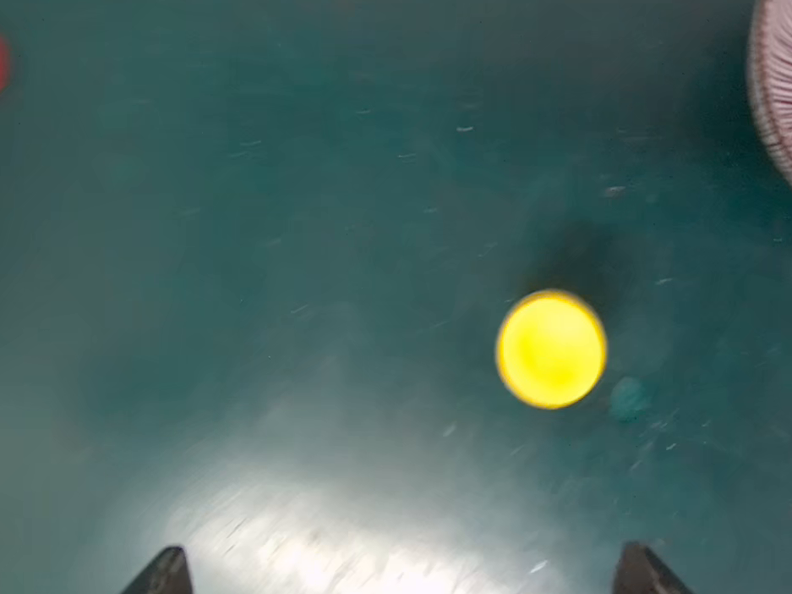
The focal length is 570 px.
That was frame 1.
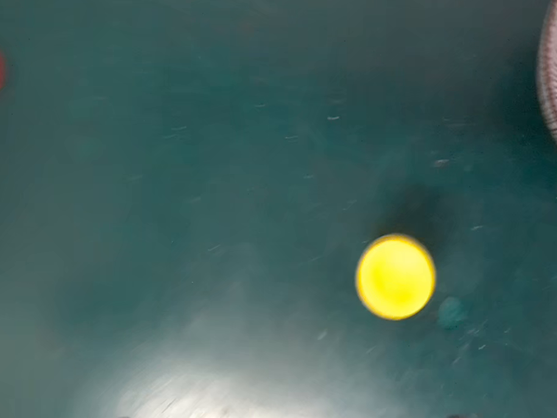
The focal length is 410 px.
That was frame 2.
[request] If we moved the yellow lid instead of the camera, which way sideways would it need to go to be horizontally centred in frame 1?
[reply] left
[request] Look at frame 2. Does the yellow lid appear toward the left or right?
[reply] right
